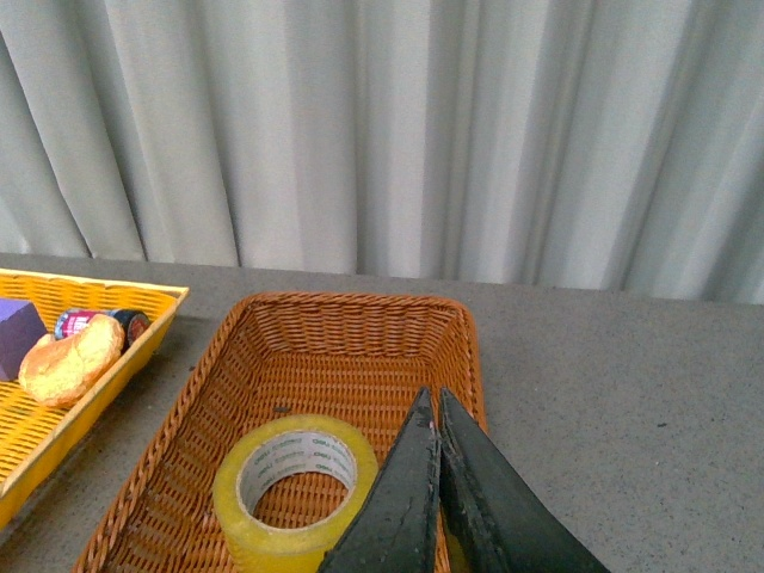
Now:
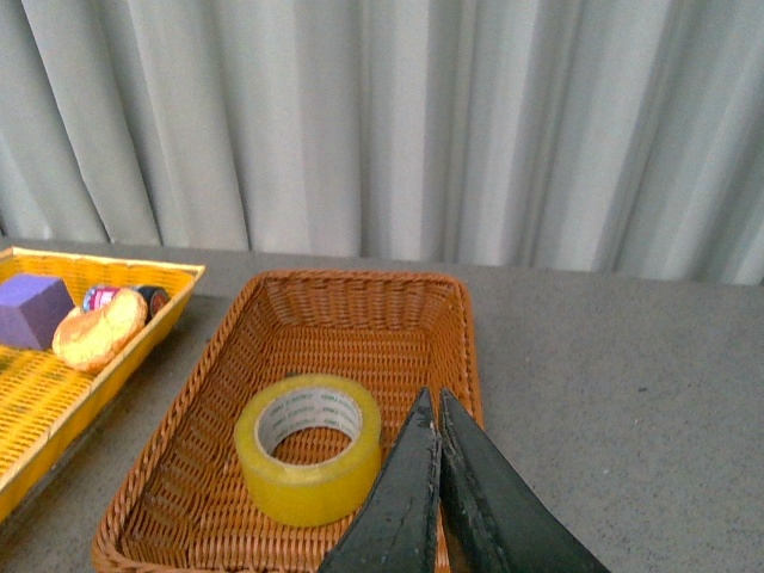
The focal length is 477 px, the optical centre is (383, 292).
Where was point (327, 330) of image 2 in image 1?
[320, 357]
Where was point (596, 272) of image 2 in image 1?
[606, 291]
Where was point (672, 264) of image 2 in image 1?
[687, 282]
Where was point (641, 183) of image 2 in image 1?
[654, 196]
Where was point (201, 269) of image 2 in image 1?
[184, 290]
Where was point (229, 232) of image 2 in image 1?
[217, 246]
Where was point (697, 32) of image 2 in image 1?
[717, 38]
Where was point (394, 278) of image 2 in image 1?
[392, 302]
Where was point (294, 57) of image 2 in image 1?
[285, 63]
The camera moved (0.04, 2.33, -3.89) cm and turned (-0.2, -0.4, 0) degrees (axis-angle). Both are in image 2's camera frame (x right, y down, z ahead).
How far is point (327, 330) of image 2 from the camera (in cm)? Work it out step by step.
Same point in image 1: (320, 357)
Lens distortion: small
With the camera's turn undone = (320, 357) rotated by (0.2, 0.4, 0) degrees = (323, 355)
Shift in y = 355 - 330 = 25 px
Pixels from centre = 355 - 292 = 63 px
Depth = (focal length * move down - pixels from centre * move ahead) / shift = (477 * 2.33 - 63 * (-3.89)) / 25 = (1111.41 - (-245.07)) / 25 = 1356.48 / 25 = 54.3 cm
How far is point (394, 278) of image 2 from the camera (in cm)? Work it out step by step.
Same point in image 1: (392, 302)
Lens distortion: small
With the camera's turn undone = (392, 302) rotated by (0.2, 0.4, 0) degrees = (395, 300)
Shift in y = 300 - 278 = 22 px
Pixels from centre = 300 - 292 = 8 px
Depth = (focal length * move down - pixels from centre * move ahead) / shift = (477 * 2.33 - 8 * (-3.89)) / 22 = (1111.41 - (-31.12)) / 22 = 1142.53 / 22 = 51.9 cm
